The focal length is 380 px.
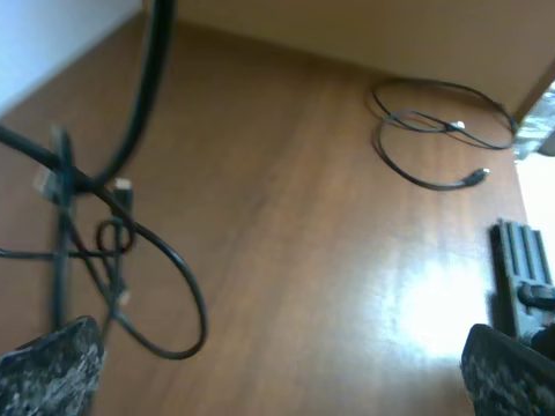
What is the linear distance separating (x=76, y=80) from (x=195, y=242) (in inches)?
15.59

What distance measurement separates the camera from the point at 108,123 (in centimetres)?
58.5

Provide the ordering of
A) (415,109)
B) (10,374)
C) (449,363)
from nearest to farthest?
(10,374), (449,363), (415,109)

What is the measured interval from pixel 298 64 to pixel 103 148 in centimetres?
41.6

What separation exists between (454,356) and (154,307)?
13.09 inches

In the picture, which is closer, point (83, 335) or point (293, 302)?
point (83, 335)

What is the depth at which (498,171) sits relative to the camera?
61.3 cm

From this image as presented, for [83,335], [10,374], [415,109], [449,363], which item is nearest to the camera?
[10,374]

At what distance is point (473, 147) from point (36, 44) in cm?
74.0

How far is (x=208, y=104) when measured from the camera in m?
0.64

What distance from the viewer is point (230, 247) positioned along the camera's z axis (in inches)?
18.25

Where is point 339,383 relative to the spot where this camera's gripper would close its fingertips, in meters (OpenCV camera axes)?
(0.060, 0.143, 0.281)

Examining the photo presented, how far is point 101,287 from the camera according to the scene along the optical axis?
403mm

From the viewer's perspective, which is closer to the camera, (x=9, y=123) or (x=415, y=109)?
(x=9, y=123)

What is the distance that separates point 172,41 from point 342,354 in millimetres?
674

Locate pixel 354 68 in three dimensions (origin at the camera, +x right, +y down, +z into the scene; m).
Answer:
(0.159, -0.288, 0.771)

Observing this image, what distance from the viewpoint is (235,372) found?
1.222 feet

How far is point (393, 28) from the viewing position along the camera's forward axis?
2.340 ft

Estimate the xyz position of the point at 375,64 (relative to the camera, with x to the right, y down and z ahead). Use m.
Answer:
(0.204, -0.300, 0.775)

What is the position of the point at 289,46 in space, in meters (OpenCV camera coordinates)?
(0.026, -0.345, 0.800)

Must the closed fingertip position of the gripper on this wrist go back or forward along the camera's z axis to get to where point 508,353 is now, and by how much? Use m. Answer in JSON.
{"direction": "back", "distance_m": 0.018}

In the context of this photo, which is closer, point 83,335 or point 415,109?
point 83,335

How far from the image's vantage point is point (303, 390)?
0.37 metres

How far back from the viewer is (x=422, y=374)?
0.39m

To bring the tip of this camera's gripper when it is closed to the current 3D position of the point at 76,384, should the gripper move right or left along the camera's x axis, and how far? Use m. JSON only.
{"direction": "left", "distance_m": 0.047}

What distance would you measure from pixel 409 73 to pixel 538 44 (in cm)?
22.7

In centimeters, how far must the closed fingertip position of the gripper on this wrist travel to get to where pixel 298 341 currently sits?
32.3
